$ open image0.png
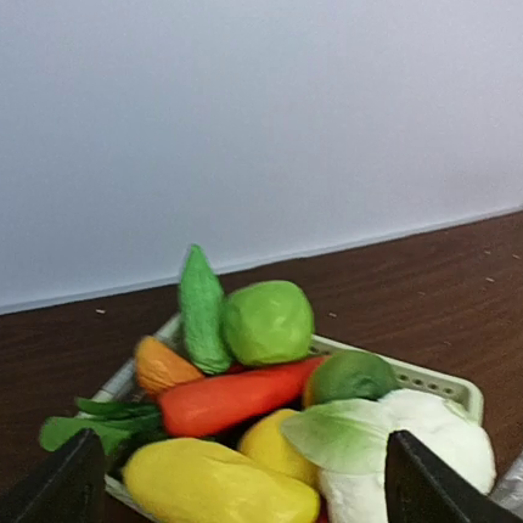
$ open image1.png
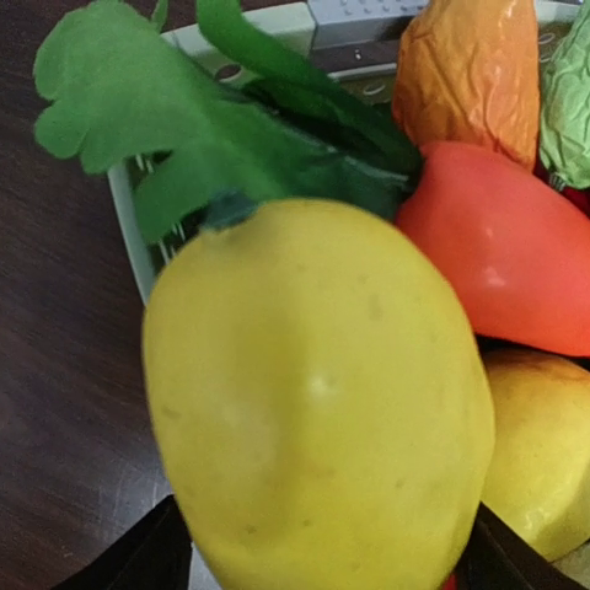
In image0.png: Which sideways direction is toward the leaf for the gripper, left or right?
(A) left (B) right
B

